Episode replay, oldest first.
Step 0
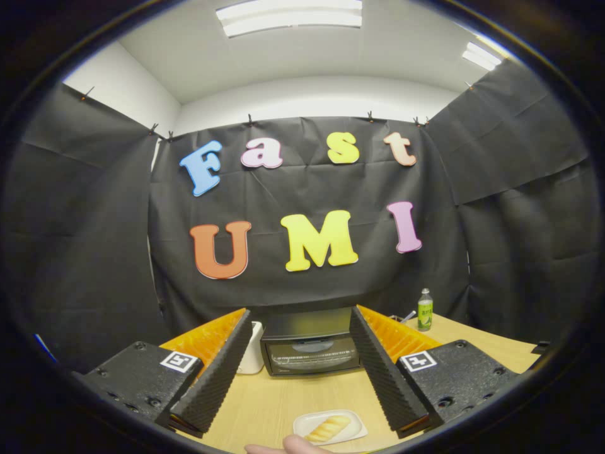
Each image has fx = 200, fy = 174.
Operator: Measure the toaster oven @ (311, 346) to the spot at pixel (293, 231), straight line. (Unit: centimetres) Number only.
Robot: 61.6
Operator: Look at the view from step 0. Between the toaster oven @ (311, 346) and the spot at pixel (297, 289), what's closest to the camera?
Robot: toaster oven @ (311, 346)
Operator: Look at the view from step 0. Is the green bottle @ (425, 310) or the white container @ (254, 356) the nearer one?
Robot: white container
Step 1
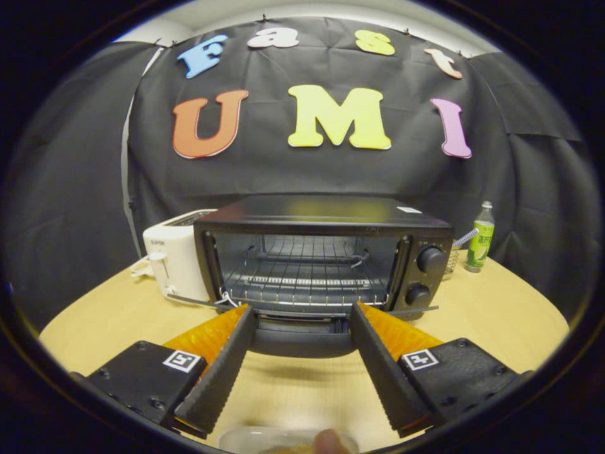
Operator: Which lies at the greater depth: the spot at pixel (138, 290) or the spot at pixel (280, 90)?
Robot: spot at pixel (280, 90)
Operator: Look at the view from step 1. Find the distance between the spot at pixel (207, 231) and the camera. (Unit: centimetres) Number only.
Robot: 23.7
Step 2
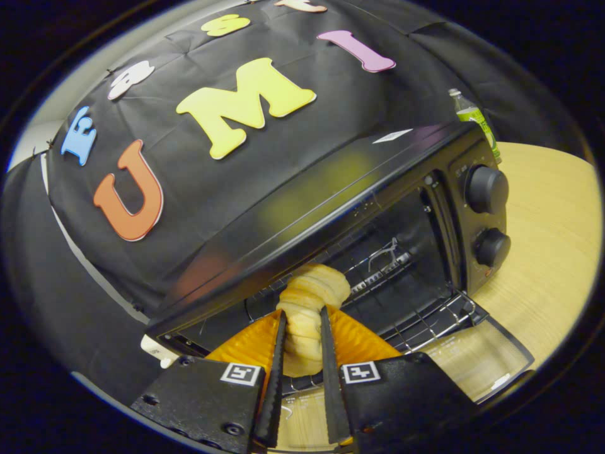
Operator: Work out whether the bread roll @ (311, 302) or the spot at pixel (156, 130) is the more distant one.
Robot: spot at pixel (156, 130)
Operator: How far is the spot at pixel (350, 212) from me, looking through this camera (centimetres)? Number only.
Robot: 9.3
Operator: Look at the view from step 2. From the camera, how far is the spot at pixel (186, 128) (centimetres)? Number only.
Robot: 44.5
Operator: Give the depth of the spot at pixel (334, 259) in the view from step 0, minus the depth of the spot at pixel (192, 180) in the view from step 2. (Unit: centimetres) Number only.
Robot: 45.8
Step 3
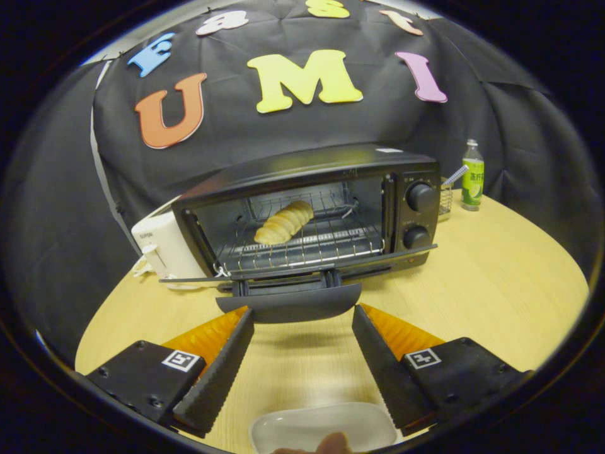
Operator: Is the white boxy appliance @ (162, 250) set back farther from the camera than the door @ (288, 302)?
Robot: Yes.
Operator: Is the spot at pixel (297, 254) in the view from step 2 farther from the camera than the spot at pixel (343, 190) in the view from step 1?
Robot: No.
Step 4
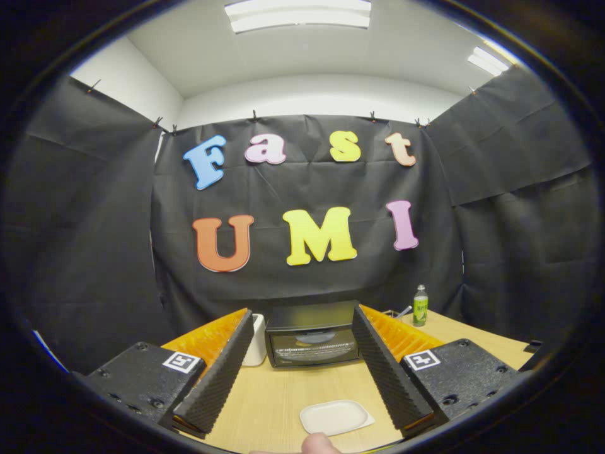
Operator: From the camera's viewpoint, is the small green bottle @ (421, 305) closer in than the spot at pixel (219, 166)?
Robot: Yes.
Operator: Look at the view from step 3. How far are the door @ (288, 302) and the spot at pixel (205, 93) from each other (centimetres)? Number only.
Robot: 73.8
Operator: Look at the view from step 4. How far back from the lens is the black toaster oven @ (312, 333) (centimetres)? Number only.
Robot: 48.9
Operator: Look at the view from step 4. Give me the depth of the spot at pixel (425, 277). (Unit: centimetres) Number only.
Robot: 97.5
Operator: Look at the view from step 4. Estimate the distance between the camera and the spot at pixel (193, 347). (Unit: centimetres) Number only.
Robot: 7.8
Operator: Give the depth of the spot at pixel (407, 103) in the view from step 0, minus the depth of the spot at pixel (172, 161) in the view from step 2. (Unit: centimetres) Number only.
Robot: 96.6
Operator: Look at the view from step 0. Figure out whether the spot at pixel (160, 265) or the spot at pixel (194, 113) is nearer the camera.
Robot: spot at pixel (160, 265)
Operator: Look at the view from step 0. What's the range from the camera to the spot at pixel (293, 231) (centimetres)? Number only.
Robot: 96.0
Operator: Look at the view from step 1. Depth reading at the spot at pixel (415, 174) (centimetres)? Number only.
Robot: 61.4
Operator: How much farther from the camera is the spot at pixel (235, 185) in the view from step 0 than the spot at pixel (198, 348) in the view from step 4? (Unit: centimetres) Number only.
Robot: 90.3
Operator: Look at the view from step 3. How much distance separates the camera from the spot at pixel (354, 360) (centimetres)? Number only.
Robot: 16.9
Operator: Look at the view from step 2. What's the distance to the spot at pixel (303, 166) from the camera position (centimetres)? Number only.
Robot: 51.2
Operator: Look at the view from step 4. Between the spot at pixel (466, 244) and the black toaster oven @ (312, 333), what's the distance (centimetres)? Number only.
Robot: 112.4
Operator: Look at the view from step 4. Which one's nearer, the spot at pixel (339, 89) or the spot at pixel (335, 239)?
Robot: spot at pixel (335, 239)
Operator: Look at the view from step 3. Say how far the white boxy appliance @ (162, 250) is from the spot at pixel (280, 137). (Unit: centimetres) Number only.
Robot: 49.4
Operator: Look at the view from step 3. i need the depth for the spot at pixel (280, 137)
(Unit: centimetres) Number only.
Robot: 56.9
